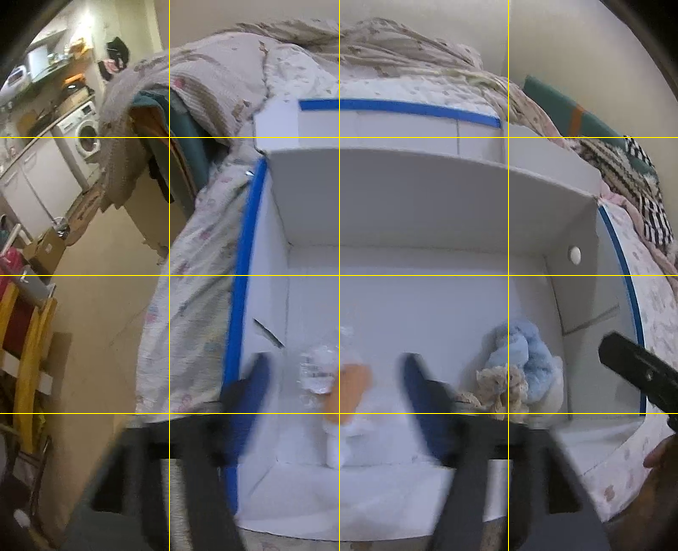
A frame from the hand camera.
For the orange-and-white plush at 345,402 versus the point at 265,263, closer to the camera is the point at 265,263.
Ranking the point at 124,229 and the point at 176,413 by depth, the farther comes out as the point at 124,229.
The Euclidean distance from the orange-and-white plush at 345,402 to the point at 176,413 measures 172 millimeters.
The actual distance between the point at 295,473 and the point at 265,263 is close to 164 millimeters.
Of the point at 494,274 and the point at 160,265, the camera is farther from the point at 160,265.
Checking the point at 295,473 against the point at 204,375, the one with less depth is the point at 295,473.
